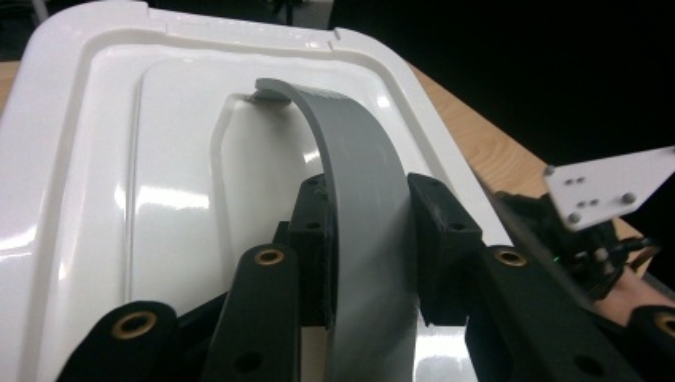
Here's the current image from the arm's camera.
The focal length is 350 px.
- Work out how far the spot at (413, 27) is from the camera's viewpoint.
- The spot at (413, 27) sits about 44.2 in away.
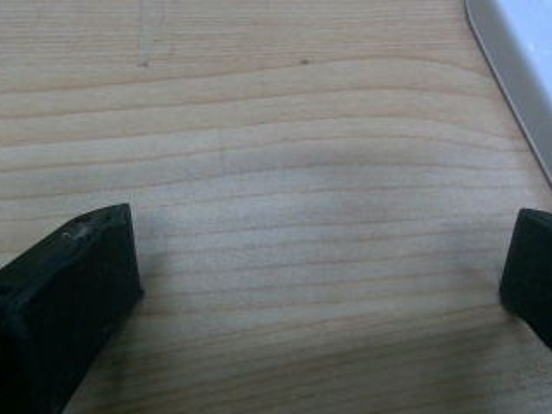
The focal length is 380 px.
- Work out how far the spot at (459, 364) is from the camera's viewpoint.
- The spot at (459, 364) sits about 3.5 in away.
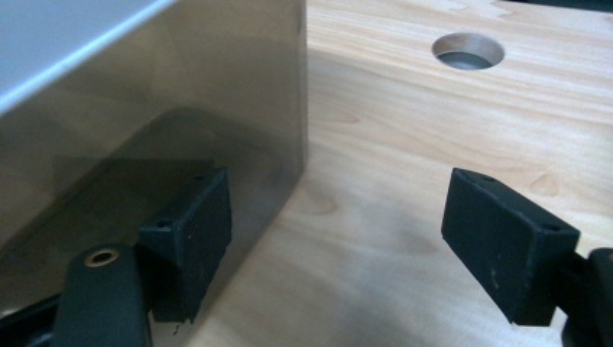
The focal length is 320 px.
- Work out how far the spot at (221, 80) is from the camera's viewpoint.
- The spot at (221, 80) sits about 4.1 in away.
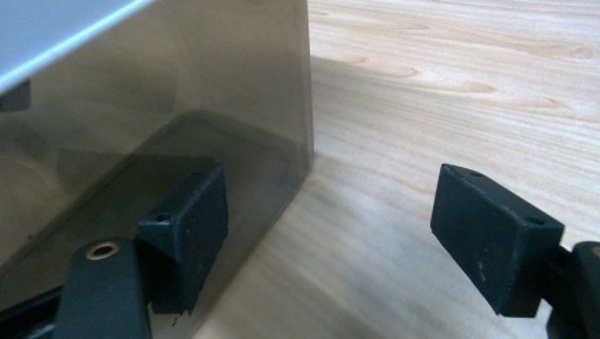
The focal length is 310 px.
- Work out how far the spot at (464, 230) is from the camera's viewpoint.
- The spot at (464, 230) sits about 3.4 in away.
